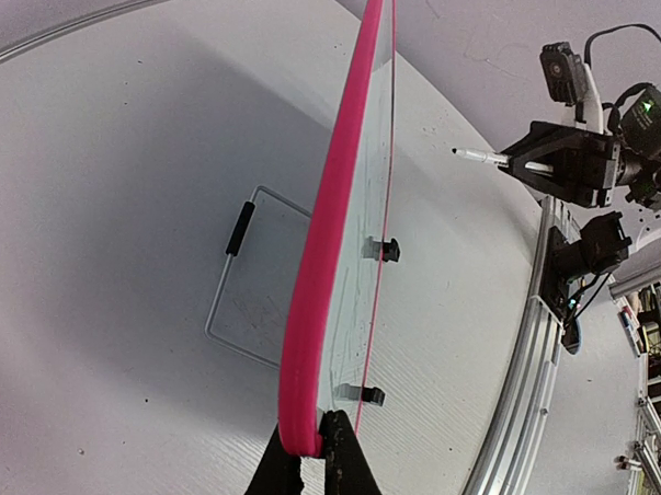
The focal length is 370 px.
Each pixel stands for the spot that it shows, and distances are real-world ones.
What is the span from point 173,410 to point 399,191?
0.362 metres

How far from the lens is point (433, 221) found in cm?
48.1

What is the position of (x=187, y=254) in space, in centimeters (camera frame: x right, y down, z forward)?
(-12.1, 0.7, 30.2)

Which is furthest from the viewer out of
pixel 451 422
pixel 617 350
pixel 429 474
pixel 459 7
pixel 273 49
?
pixel 617 350

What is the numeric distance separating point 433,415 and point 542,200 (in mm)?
551

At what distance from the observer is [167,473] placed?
225 mm

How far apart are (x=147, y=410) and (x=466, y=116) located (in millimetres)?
751

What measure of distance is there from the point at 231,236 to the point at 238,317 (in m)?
0.073

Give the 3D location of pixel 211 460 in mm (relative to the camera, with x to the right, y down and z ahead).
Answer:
(-90, 165, 245)

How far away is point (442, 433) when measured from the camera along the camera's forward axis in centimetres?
35.8

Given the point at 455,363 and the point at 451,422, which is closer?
the point at 451,422

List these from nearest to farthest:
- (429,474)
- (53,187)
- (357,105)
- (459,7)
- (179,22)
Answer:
(357,105), (53,187), (429,474), (179,22), (459,7)

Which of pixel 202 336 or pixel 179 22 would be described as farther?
pixel 179 22

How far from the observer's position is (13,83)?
263 mm

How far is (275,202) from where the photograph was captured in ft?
1.209

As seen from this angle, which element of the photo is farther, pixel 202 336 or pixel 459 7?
pixel 459 7

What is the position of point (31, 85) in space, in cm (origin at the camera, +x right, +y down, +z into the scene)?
(-30.8, -16.5, 27.3)

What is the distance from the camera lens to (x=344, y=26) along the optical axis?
1.935 ft

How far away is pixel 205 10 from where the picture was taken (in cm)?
43.6

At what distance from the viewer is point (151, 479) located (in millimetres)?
217

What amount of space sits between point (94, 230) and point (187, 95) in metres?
0.186

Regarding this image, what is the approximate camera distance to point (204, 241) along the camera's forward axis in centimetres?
31.5

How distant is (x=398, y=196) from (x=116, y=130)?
1.099ft
